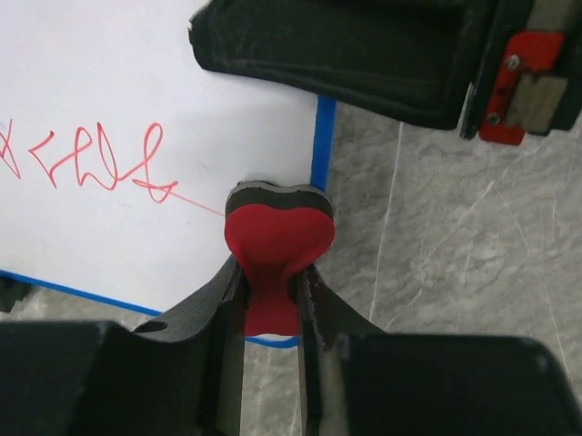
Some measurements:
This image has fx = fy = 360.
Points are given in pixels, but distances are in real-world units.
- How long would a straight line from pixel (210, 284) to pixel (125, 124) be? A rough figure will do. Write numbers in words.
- seventy-nine millimetres
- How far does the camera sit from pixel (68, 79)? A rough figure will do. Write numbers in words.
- one hundred thirty-eight millimetres
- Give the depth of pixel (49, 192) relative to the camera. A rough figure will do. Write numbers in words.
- one hundred seventy-five millimetres
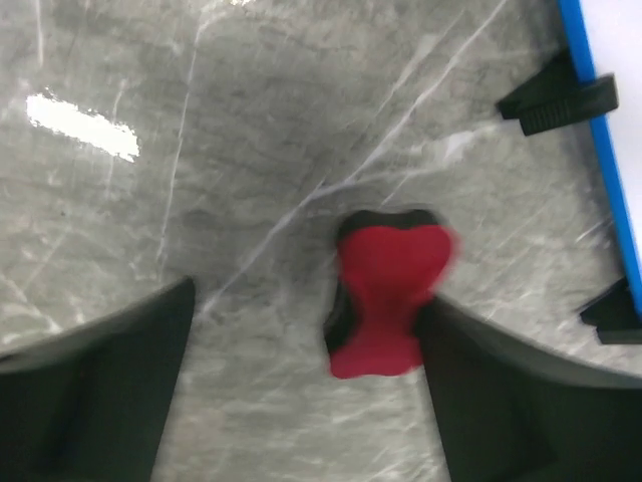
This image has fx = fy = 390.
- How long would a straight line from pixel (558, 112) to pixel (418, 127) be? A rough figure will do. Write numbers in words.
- fifty-one millimetres
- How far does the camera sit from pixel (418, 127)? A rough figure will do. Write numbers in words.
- one hundred sixty-six millimetres
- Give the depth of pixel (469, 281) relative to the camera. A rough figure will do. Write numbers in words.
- two hundred ten millimetres
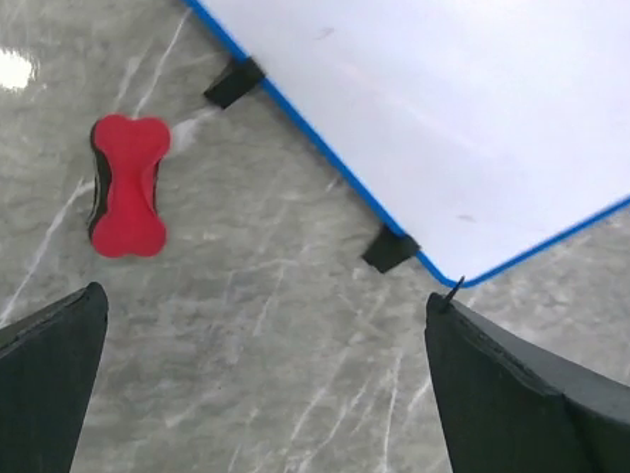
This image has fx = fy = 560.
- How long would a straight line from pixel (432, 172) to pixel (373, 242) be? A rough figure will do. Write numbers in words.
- sixty-nine millimetres
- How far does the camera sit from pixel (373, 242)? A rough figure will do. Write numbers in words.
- three hundred seventy-nine millimetres
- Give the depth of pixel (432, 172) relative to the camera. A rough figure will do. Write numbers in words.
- three hundred thirty-five millimetres
